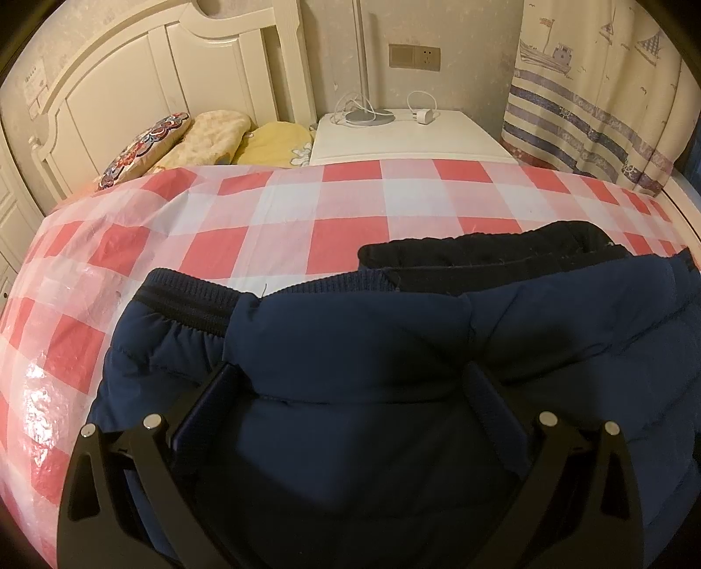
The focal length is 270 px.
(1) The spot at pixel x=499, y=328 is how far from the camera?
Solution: approximately 10.0 centimetres
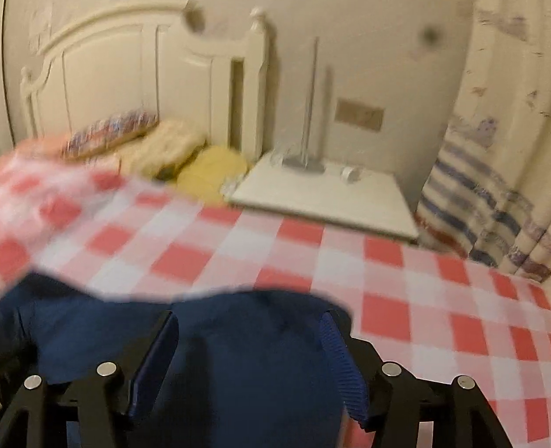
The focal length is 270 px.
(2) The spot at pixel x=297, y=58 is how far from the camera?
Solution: approximately 84.3 centimetres
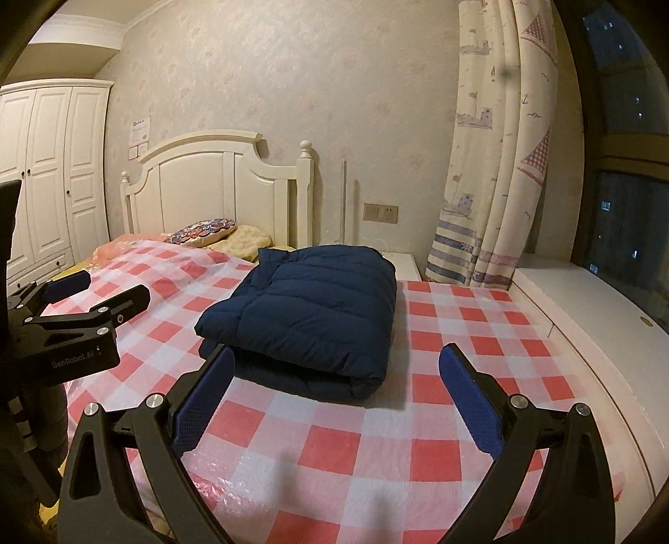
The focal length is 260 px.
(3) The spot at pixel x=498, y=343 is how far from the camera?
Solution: approximately 39.9 centimetres
